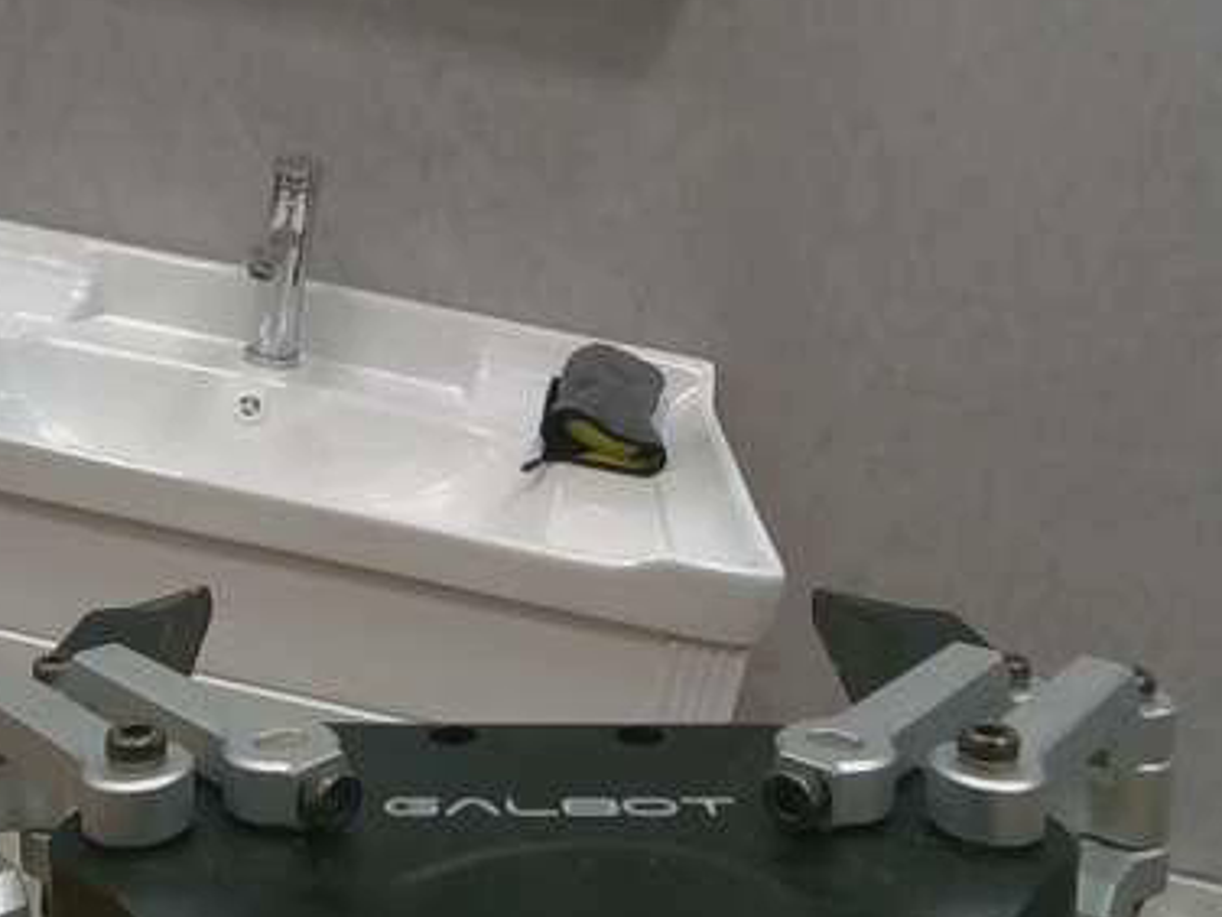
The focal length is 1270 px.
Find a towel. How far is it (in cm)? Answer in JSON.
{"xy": [593, 417], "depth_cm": 104.3}
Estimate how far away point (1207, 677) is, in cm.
121.2
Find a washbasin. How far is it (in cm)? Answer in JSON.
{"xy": [37, 362], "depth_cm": 110.3}
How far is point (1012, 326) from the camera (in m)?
1.166
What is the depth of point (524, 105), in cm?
116.6
